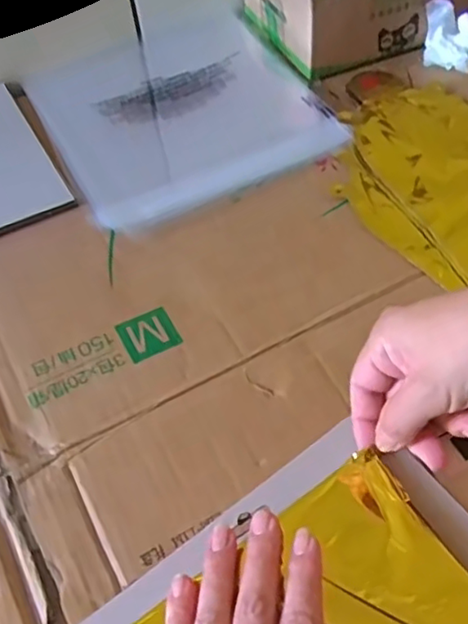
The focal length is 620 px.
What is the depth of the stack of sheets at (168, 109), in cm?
51.8
